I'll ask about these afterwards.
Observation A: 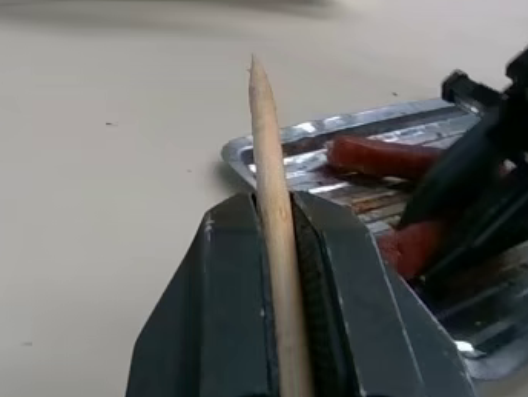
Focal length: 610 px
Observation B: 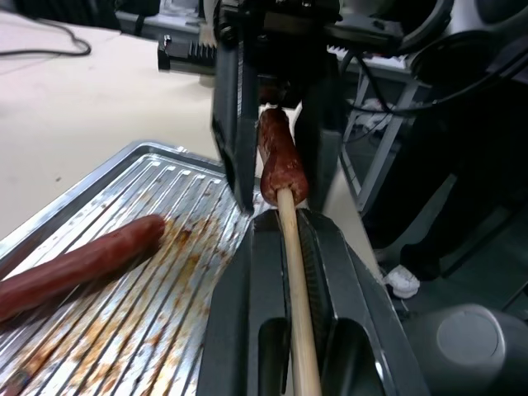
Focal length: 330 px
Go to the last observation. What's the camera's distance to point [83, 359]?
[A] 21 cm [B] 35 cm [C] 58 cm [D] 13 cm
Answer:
D
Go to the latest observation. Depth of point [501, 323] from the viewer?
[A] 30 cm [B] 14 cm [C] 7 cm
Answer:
A
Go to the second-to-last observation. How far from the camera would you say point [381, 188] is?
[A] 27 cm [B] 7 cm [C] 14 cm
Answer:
A
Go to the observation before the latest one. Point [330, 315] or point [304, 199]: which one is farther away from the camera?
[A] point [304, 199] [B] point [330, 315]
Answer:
A
